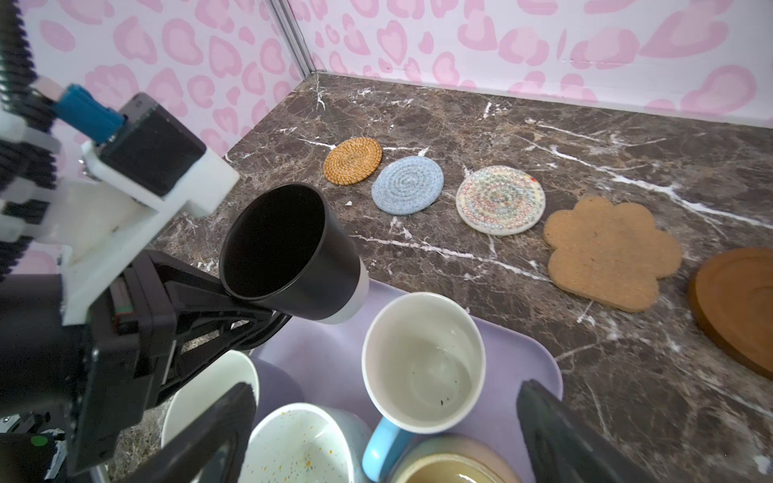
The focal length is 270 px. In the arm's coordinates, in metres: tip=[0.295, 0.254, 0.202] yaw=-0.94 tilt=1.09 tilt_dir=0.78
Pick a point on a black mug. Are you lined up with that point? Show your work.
Black mug: pixel (283, 235)
Going straight down, the gripper lands at: (422, 416)
Gap right in the image ~ -0.108 m
Gap up in the image ~ 0.131 m
Image right, in the arm's axes = (cos(yaw), sin(yaw)) = (cos(-0.94), sin(-0.94)) = (0.590, -0.808)
Image up, in the arm's axes = (-sin(yaw), cos(yaw)) = (0.808, 0.590)
Move = gap right * image right + gap up * image up = -0.108 * (0.590, -0.808) + 0.131 * (0.808, 0.590) = (0.042, 0.165) m
Goal = tip + move = (0.295, 0.254) + (0.042, 0.165) = (0.337, 0.419) m
Length of the move = sqrt(0.042**2 + 0.165**2) = 0.170 m
Lined up (within 0.02 m)? 0.170 >= 0.02, so no
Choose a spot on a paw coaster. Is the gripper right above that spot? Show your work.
Paw coaster: pixel (613, 255)
Going straight down, the gripper lands at: (422, 416)
Gap right in the image ~ 0.194 m
Gap up in the image ~ 0.132 m
Image right, in the arm's axes = (cos(yaw), sin(yaw)) = (cos(-0.94), sin(-0.94)) = (0.590, -0.808)
Image up, in the arm's axes = (-sin(yaw), cos(yaw)) = (0.808, 0.590)
Move = gap right * image right + gap up * image up = 0.194 * (0.590, -0.808) + 0.132 * (0.808, 0.590) = (0.221, -0.079) m
Goal = tip + move = (0.295, 0.254) + (0.221, -0.079) = (0.516, 0.175) m
Length of the move = sqrt(0.221**2 + (-0.079)**2) = 0.235 m
Lined up (within 0.02 m)? 0.235 >= 0.02, so no
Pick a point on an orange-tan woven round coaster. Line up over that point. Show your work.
Orange-tan woven round coaster: pixel (352, 162)
Going straight down, the gripper lands at: (422, 416)
Gap right in the image ~ -0.100 m
Gap up in the image ~ 0.355 m
Image right, in the arm's axes = (cos(yaw), sin(yaw)) = (cos(-0.94), sin(-0.94)) = (0.590, -0.808)
Image up, in the arm's axes = (-sin(yaw), cos(yaw)) = (0.808, 0.590)
Move = gap right * image right + gap up * image up = -0.100 * (0.590, -0.808) + 0.355 * (0.808, 0.590) = (0.228, 0.290) m
Goal = tip + move = (0.295, 0.254) + (0.228, 0.290) = (0.523, 0.544) m
Length of the move = sqrt(0.228**2 + 0.290**2) = 0.369 m
Lined up before the move (within 0.02 m)? 0.369 >= 0.02, so no
